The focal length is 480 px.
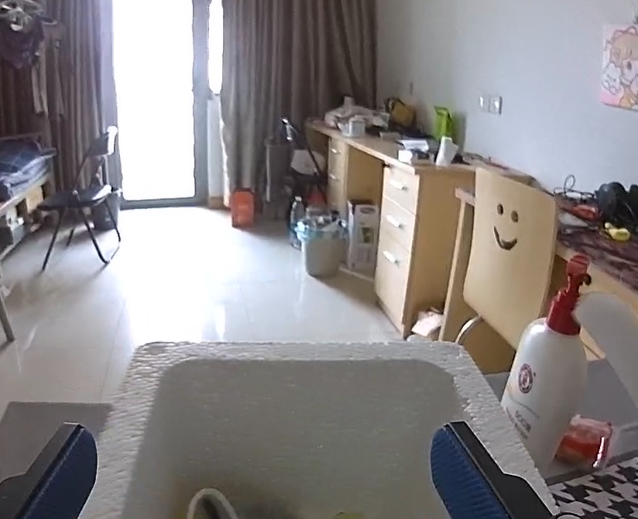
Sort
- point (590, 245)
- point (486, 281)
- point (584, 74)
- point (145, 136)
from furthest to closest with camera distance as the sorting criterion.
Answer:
point (145, 136) > point (584, 74) > point (486, 281) > point (590, 245)

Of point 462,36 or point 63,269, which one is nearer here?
point 462,36

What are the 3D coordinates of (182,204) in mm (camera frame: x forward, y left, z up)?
(3783, 1108, 457)

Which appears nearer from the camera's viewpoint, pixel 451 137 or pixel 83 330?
pixel 83 330

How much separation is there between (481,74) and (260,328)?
1.673 meters

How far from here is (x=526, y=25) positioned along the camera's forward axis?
5.893ft

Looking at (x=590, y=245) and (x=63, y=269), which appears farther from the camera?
(x=63, y=269)

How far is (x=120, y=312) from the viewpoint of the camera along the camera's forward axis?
210.7cm

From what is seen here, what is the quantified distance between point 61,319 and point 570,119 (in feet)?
7.779

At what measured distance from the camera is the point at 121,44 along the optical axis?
10.527ft

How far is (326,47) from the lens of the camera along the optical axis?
137.29 inches

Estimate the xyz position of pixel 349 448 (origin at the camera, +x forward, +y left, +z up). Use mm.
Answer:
(245, -18, -101)

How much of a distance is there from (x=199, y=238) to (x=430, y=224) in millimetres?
1756

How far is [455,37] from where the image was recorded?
2.407 meters

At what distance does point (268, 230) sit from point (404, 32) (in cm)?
170.2

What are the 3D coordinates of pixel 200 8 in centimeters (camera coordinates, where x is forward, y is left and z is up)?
(327.6, 85.9, 197.9)

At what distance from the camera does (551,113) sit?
5.741ft

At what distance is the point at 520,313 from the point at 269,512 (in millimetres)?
1083

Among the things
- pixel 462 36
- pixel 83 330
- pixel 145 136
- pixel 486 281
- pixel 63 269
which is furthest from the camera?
pixel 145 136

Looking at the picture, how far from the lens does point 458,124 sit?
2.504 m

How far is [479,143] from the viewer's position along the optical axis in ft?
7.607

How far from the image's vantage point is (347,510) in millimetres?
257

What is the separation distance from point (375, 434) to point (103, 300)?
224.8 centimetres
